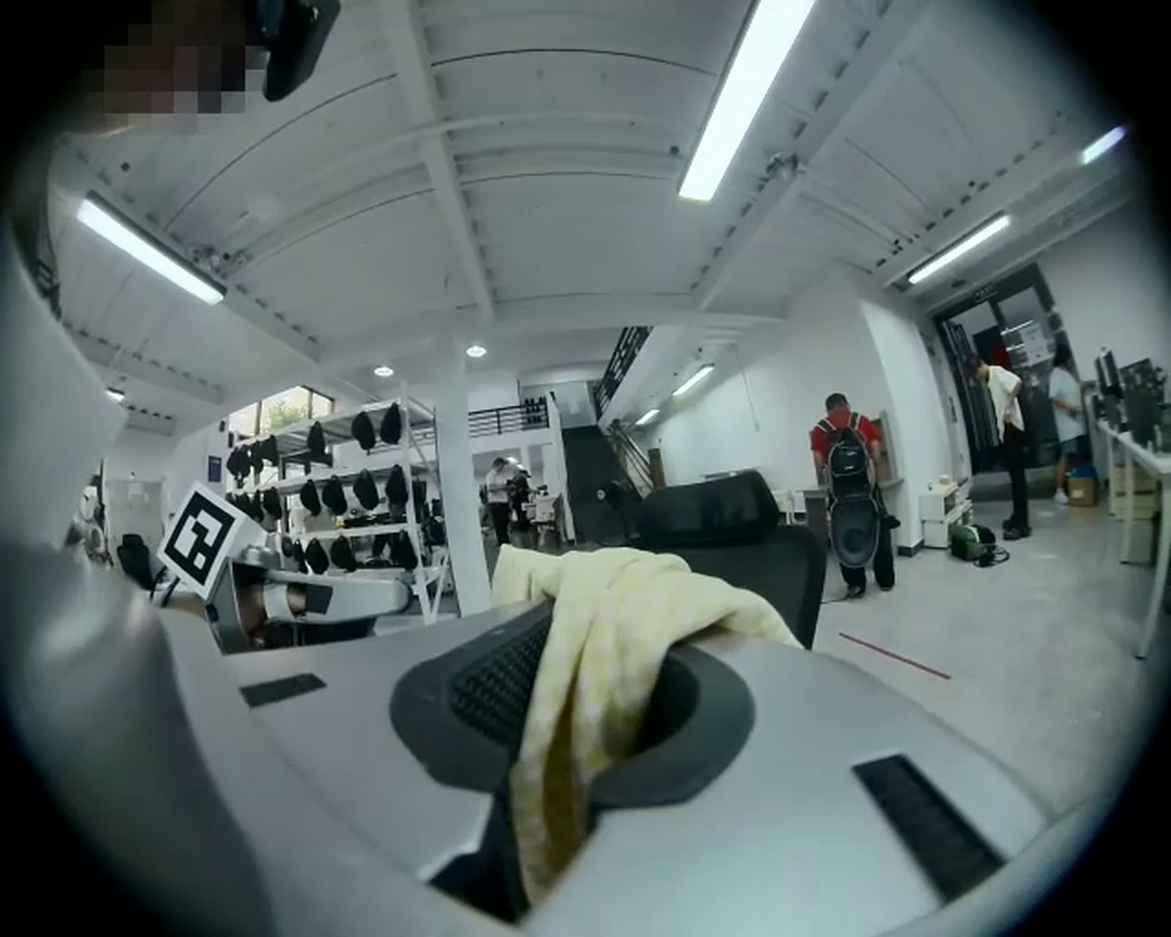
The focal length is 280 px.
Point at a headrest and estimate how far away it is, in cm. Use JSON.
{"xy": [729, 509], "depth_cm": 61.8}
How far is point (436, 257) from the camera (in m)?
1.629
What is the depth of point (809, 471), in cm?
266.4
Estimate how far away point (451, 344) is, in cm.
225.0
